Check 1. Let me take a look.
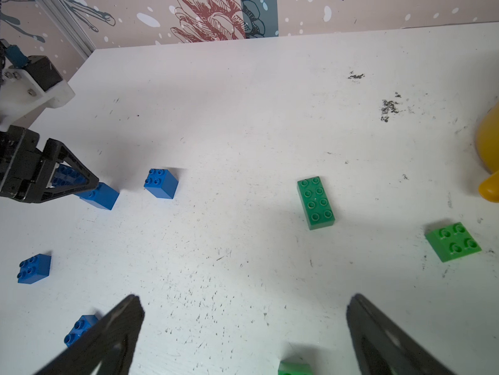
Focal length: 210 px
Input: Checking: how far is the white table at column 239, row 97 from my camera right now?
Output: Roughly 0.438 meters
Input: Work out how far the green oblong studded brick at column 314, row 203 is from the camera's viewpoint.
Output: Roughly 0.283 meters
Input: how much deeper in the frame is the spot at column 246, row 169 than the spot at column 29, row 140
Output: Roughly 0.148 meters
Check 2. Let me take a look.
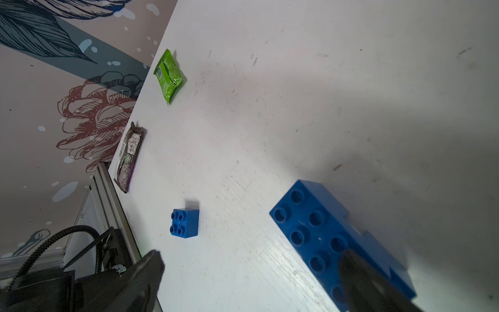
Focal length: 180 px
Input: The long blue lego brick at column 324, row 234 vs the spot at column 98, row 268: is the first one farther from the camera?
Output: Nope
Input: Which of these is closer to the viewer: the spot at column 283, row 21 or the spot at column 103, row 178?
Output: The spot at column 283, row 21
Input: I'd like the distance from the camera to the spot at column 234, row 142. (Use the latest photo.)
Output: Roughly 0.232 meters
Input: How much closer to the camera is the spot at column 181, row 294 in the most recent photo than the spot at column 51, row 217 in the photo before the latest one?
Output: 0.137 meters
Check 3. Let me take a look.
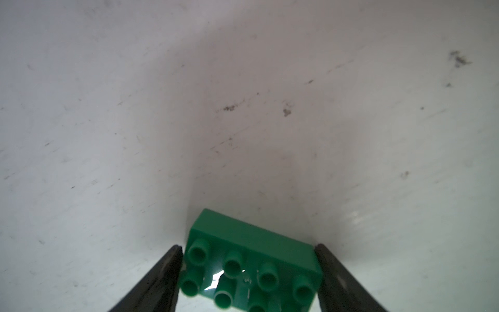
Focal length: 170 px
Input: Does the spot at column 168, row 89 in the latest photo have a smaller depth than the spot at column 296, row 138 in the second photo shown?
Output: Yep
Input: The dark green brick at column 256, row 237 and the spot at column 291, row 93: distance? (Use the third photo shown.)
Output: Roughly 0.069 meters
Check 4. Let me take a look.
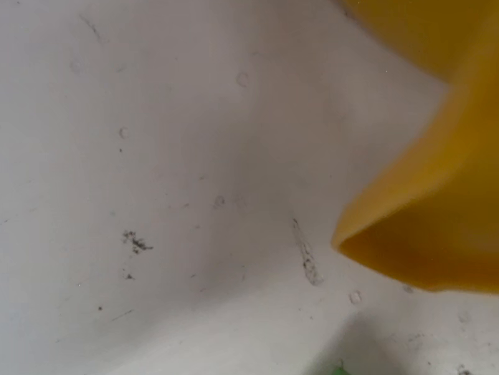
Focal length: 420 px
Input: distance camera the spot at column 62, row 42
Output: Roughly 0.145 meters
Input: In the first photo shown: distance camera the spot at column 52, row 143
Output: Roughly 0.225 meters
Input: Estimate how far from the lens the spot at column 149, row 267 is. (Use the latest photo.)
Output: Roughly 0.137 meters
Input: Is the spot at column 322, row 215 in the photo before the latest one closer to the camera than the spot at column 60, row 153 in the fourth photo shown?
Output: Yep
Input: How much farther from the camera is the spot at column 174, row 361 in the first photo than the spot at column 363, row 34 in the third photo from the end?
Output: 0.084 meters
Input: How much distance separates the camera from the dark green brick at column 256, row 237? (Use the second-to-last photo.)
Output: Roughly 0.088 meters
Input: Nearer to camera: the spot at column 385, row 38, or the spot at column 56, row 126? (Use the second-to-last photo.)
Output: The spot at column 385, row 38
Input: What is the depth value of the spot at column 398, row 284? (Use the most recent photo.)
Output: Roughly 0.125 meters
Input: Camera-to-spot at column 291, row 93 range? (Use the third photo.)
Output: Roughly 0.086 meters
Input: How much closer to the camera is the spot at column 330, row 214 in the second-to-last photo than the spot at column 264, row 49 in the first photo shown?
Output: 0.404 meters
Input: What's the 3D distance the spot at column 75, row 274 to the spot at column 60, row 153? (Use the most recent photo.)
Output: Roughly 0.036 meters
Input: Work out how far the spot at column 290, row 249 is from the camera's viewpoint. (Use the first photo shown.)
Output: Roughly 0.283 meters
